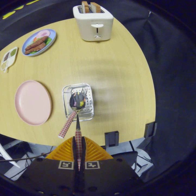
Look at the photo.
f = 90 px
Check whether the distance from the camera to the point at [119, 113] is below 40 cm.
yes
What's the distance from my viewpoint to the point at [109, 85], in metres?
The camera is 0.318 m from the point at [109, 85].
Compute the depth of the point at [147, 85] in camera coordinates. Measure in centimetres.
It's about 33.0 cm away.
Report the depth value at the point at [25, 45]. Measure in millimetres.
259 mm or so.
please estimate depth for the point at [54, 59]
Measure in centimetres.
Roughly 30.4 cm from the viewpoint.
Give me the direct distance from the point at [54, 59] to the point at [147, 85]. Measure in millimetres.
That's roughly 411 mm.
